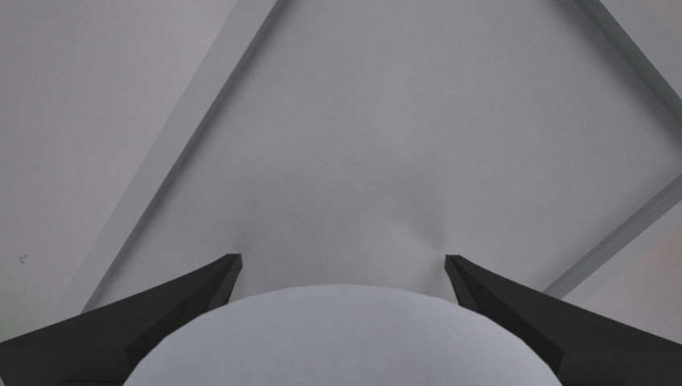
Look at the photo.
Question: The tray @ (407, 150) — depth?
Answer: 10cm.

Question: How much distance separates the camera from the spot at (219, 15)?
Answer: 9cm.

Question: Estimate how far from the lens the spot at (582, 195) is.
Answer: 11cm.

